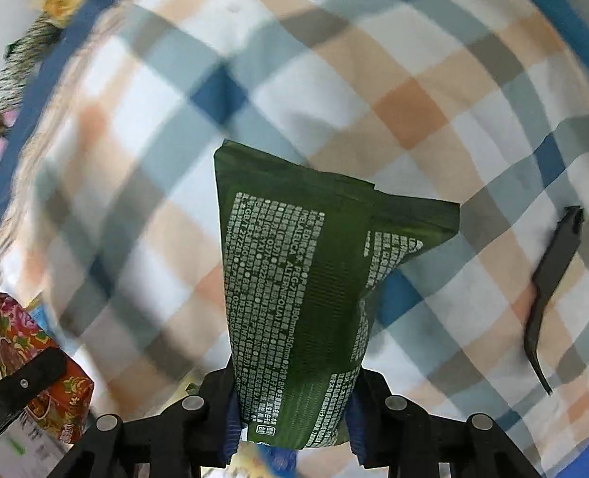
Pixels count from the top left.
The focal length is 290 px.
Q1. How far from the camera would you say the soft pack near (310, 292) is? A rough figure will do.
A1. Looking through the camera, the soft pack near (310, 292) is about 3 inches away.

